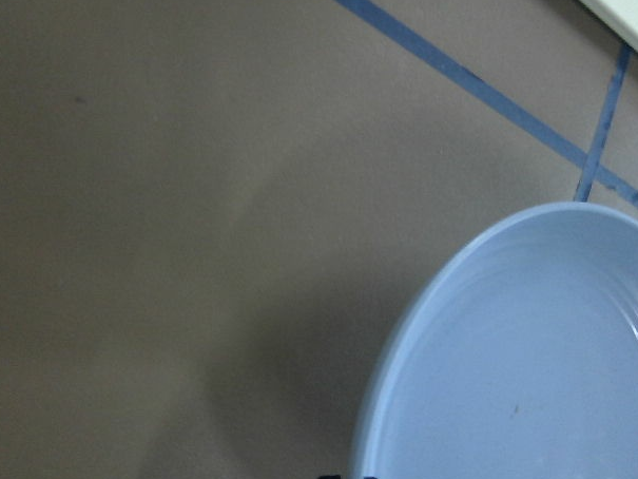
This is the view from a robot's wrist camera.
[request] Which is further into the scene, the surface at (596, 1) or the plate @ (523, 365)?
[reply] the surface at (596, 1)
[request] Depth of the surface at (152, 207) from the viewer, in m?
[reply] 0.180 m
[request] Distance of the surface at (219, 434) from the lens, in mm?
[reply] 192 mm
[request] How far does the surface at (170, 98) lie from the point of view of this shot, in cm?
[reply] 18.2 cm
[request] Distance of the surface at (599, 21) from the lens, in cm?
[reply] 27.9 cm
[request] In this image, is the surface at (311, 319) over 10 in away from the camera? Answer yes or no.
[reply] no
